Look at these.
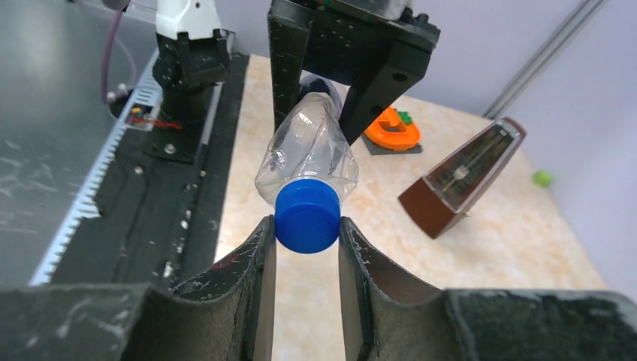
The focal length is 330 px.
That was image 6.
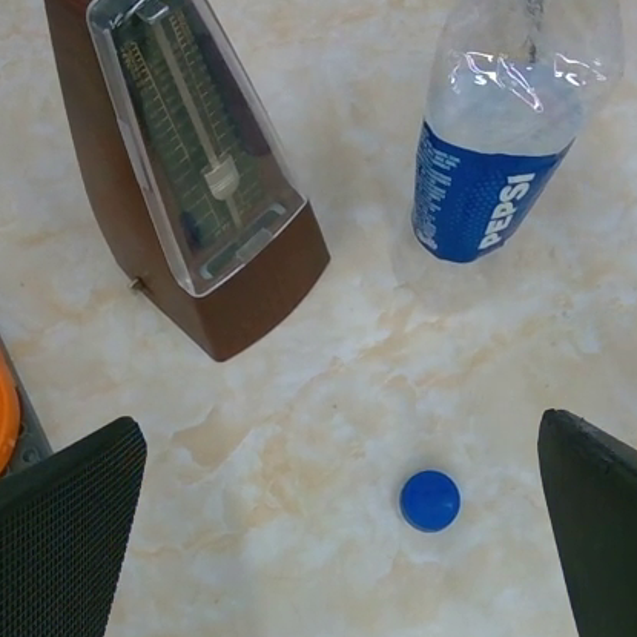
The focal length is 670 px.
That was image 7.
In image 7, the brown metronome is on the left.
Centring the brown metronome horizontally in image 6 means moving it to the left.
